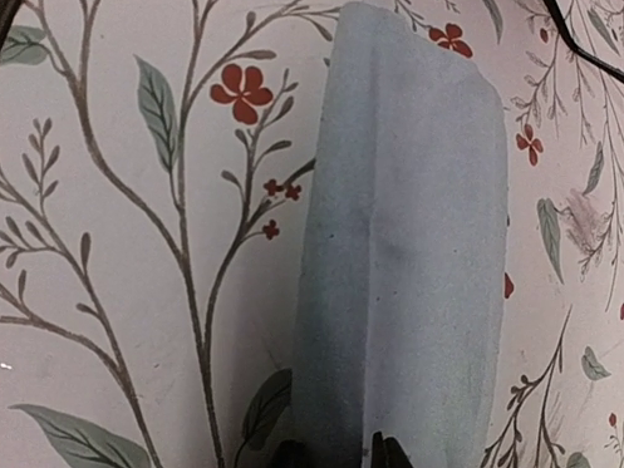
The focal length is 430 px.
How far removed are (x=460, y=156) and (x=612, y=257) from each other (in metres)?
0.096

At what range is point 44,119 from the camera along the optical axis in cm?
8.5

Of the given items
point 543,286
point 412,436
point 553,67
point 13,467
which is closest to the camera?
point 13,467

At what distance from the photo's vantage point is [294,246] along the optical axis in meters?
0.103

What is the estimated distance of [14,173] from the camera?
0.081m

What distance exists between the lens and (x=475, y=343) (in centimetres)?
11.8

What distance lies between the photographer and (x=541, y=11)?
16.0cm

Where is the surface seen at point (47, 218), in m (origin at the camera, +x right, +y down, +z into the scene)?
(-0.059, -0.003, 0.083)

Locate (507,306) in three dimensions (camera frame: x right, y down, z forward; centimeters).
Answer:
(6.3, 2.3, 12.6)

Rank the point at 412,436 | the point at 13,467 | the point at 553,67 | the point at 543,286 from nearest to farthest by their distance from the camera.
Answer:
the point at 13,467, the point at 412,436, the point at 543,286, the point at 553,67

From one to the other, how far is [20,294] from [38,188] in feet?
0.078

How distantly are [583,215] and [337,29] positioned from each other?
0.119m

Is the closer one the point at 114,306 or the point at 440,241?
the point at 114,306

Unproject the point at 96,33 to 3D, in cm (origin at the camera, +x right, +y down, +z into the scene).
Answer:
(-5.5, -5.0, 9.1)

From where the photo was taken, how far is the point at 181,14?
0.100 metres

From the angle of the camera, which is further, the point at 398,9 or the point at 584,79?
the point at 584,79

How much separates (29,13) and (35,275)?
0.221 feet

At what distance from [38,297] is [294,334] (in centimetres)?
6.0

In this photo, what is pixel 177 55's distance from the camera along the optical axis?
9.8cm

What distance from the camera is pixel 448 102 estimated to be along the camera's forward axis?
0.411 ft

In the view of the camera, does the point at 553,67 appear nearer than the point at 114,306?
No

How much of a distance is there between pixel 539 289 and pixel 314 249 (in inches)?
3.30

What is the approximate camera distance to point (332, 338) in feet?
0.335
